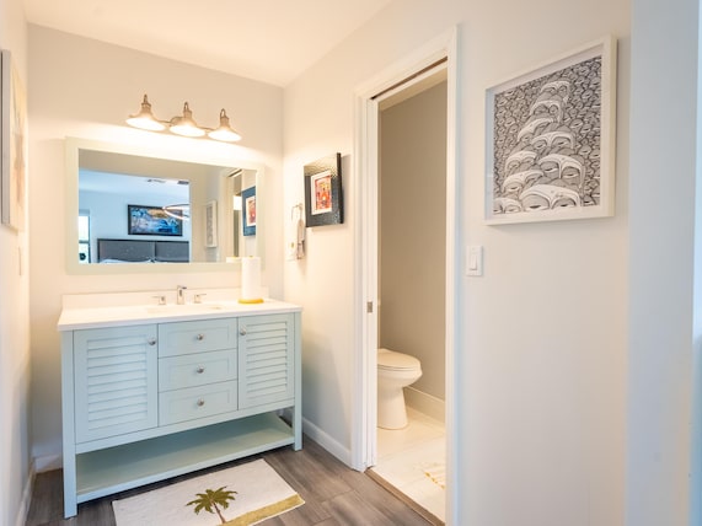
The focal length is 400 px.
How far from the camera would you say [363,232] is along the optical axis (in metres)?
2.23

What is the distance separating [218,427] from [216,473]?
428 millimetres

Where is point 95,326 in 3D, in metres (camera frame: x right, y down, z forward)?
(-1.19, 0.29, 1.86)

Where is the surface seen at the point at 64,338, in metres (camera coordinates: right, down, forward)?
(-1.29, 0.34, 1.80)

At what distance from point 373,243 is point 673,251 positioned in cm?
149

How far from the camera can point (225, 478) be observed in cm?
215

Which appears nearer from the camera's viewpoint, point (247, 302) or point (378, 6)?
point (378, 6)

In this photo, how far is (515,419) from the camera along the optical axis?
4.76 feet

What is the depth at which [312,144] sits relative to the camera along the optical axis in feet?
8.62

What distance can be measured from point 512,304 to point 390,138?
7.63 ft

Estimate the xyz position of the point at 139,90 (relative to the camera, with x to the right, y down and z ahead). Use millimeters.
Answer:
(-1305, -1065, 2470)

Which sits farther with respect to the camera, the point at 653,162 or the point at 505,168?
the point at 505,168

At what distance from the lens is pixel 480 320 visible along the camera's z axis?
1579mm

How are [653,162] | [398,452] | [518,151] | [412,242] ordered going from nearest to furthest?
[653,162] < [518,151] < [398,452] < [412,242]

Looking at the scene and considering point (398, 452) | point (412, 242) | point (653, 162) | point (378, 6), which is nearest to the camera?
point (653, 162)

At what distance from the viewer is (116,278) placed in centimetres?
241

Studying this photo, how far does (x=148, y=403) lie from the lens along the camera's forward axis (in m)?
2.01

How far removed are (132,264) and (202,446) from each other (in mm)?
1171

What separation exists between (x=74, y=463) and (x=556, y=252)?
221 cm

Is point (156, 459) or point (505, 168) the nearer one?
point (505, 168)

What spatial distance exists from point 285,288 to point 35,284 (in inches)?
58.5

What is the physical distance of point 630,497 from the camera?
3.15 ft

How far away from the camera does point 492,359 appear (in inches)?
60.4
